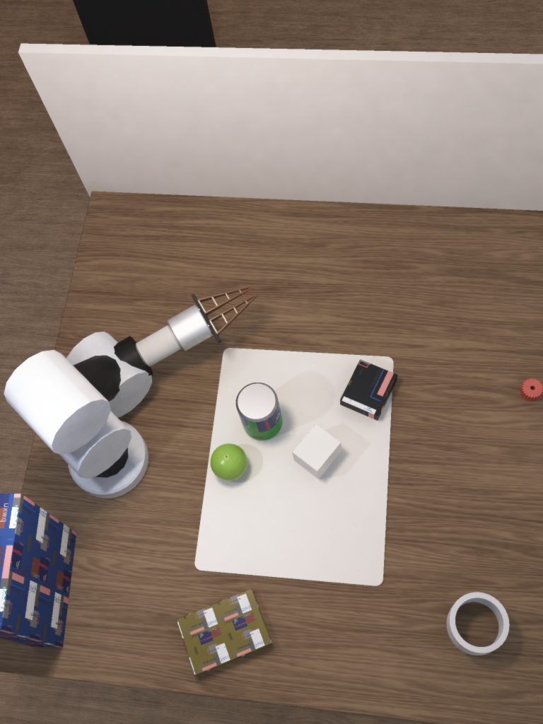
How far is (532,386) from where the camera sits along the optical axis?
153.0cm

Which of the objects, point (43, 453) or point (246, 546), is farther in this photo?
point (43, 453)

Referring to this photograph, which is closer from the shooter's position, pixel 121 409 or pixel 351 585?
pixel 351 585

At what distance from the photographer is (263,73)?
1.427 m

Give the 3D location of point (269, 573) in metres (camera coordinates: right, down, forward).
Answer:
(-0.004, 0.364, 1.455)

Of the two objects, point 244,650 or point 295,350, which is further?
point 295,350

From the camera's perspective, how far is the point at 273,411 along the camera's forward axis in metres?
1.459

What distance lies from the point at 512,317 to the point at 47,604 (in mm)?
983

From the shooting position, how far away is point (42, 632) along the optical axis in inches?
52.95

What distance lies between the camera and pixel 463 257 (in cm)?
167.0

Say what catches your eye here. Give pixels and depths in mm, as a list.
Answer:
- can (259, 411): 1459 mm
- box (33, 573): 1309 mm

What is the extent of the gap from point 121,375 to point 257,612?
0.468 meters

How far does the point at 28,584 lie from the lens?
128.9 centimetres

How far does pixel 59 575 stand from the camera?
1.426 m

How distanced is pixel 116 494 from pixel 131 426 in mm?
127

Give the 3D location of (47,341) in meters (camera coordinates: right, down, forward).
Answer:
(-0.726, -0.067, 2.728)

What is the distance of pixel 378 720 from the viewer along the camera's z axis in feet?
7.186

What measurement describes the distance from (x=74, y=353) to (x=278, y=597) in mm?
557
